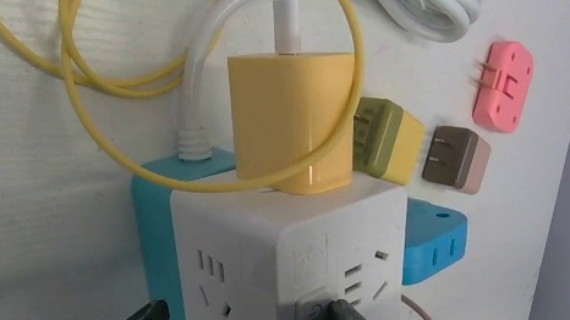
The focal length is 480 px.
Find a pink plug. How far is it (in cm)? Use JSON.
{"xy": [508, 70], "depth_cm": 35.4}
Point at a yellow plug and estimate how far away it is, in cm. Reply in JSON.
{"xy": [389, 134], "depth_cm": 25.1}
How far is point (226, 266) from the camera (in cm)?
14.8
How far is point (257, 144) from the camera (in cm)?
15.2
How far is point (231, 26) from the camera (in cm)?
19.8
